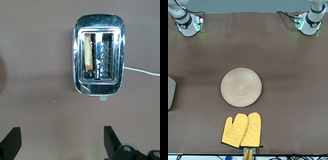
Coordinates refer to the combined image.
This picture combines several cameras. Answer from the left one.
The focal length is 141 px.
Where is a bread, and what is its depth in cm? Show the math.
Pixel: (89, 56)
Edges: (86, 33), (89, 70)
Span in the image = sqrt((89 - 86)^2 + (70 - 33)^2) = 37 px
Physical span: about 11.0 cm
Distance from the camera = focal length * physical span / span in the image = 141 * 11.0 / 37 = 41.9 cm
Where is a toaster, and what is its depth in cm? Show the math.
Pixel: (98, 59)
Edges: (97, 95), (99, 14)
Span in the image = sqrt((99 - 97)^2 + (95 - 14)^2) = 81 px
Physical span: about 24.4 cm
Distance from the camera = focal length * physical span / span in the image = 141 * 24.4 / 81 = 42.5 cm
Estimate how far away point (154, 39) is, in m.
0.570
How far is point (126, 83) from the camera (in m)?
0.611
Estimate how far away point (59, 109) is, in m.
0.659
